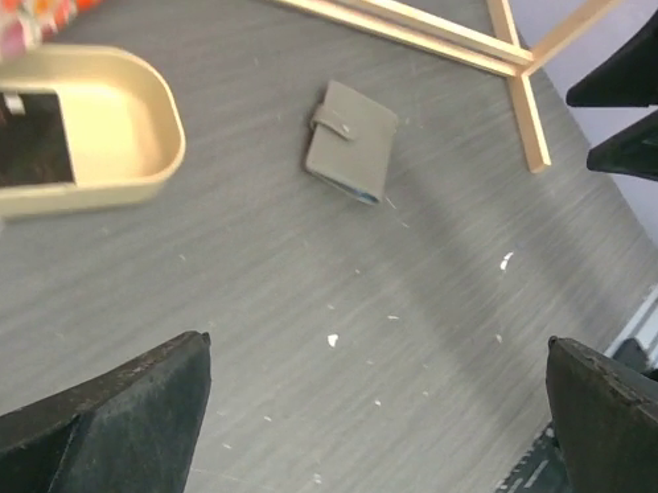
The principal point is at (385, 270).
Q: Using the camera axes x right, y up, z backward, what are the x, y, z coordinates of the black card in centimetres?
A: (-23.0, 7.6, -35.8)
